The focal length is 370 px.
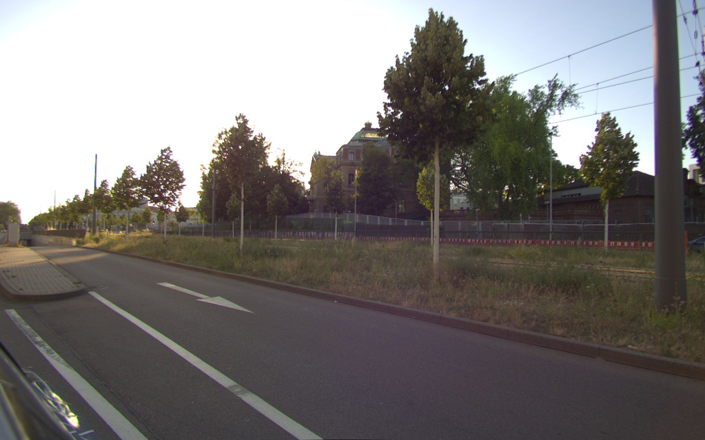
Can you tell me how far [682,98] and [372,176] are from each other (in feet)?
183

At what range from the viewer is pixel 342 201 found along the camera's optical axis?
32919 mm

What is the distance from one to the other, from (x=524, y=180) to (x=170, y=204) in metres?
39.0

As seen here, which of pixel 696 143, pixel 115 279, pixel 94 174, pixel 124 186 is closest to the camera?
pixel 115 279

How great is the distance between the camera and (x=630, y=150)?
16.4m

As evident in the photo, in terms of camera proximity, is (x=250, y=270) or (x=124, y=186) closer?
(x=250, y=270)

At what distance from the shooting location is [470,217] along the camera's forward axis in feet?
166

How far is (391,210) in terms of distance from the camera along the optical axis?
7246cm

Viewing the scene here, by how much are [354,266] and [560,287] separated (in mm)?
5025

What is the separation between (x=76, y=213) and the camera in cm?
5153

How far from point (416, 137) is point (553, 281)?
3976mm

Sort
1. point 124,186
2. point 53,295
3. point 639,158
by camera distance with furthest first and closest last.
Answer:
point 124,186, point 639,158, point 53,295

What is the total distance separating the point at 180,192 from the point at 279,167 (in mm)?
48441

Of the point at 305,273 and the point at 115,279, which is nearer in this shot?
the point at 305,273

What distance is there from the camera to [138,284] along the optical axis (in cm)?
953

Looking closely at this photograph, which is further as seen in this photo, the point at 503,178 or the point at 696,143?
the point at 503,178

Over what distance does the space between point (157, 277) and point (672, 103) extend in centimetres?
1232

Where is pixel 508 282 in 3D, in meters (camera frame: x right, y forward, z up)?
(3.30, 7.50, -1.26)

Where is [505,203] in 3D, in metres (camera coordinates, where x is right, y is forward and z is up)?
(21.42, 49.43, 2.03)

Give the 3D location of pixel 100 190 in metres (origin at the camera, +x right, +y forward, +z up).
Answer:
(-25.14, 37.35, 2.77)

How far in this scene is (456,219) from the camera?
197ft

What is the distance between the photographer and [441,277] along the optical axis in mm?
8221

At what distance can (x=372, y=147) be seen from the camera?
6779cm
